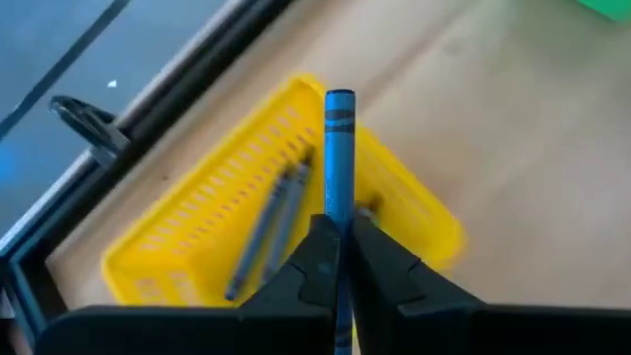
which nearer the yellow bin seen at (198, 220) or the blue crayon seen at (339, 151) = blue crayon
which nearer the point at (469, 2) or the point at (34, 266) = point at (469, 2)
which nearer the point at (318, 282) or the point at (488, 35) = point at (318, 282)
which nearer the point at (480, 58) or the point at (3, 67) = point at (480, 58)
